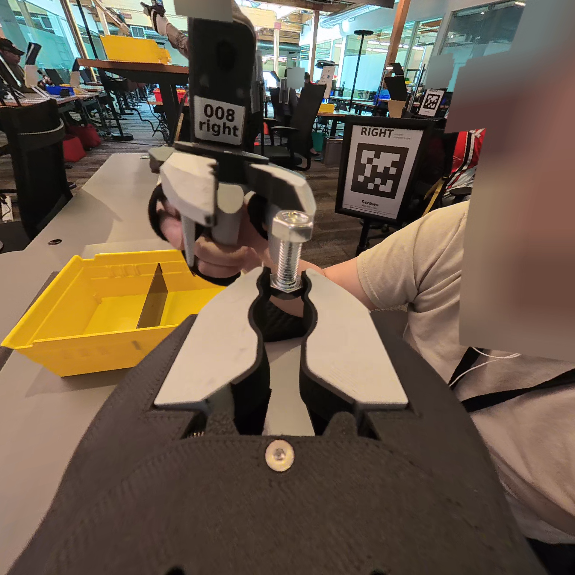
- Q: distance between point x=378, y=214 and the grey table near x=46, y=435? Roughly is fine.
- approx. 95 cm
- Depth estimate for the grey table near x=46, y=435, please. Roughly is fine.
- approx. 32 cm
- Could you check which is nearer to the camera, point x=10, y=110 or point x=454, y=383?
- point x=454, y=383
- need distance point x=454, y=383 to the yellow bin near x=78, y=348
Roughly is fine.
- approx. 54 cm
